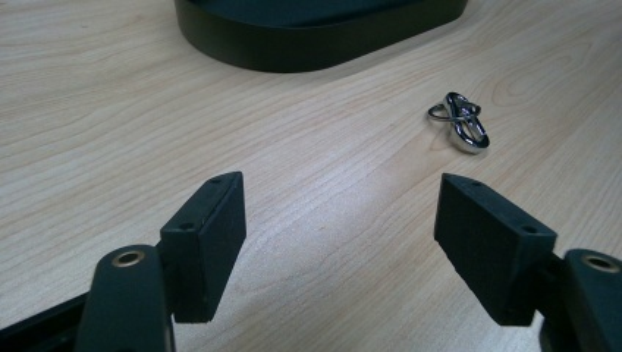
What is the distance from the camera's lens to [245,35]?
19.5 cm

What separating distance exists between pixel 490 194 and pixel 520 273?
23 millimetres

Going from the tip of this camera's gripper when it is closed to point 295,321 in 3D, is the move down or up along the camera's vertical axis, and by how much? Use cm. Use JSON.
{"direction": "down", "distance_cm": 4.6}

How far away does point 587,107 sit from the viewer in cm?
22.6

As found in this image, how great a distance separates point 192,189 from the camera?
14.8cm

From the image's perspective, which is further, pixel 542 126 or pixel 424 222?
pixel 542 126

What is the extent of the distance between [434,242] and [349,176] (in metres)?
0.05

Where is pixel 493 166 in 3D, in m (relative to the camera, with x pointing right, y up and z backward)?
(0.102, 0.006, -0.177)

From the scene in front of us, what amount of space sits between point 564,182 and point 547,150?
0.03 metres

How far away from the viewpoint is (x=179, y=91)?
0.627 feet

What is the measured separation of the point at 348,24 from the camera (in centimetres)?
20.8

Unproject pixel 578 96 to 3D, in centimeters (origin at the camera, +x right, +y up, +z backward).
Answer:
(19.8, 6.0, -23.4)

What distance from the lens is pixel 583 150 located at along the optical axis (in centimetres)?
19.4

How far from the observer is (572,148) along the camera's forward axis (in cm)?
19.4

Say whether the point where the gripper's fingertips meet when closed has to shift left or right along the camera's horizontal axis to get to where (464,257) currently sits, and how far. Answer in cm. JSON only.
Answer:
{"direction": "right", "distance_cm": 3.2}

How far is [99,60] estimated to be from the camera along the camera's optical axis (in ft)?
0.66

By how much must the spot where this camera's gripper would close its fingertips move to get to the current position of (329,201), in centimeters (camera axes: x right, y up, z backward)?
(-0.1, -0.5, -3.8)

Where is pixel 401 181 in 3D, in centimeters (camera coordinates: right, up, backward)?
(4.6, -0.2, -16.4)

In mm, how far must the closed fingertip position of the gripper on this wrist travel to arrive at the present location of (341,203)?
39

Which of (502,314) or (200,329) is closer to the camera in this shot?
(502,314)

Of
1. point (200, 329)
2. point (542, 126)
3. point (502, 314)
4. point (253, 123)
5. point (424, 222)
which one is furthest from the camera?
point (542, 126)

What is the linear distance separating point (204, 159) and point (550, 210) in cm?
17.8

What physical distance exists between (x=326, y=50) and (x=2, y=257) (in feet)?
0.64

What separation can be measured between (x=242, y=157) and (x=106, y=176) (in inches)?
2.49

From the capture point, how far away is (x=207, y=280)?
6.9cm

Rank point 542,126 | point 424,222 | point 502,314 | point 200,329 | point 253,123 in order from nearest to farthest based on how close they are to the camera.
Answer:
point 502,314 < point 200,329 < point 424,222 < point 253,123 < point 542,126

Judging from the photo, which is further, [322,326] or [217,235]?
[322,326]
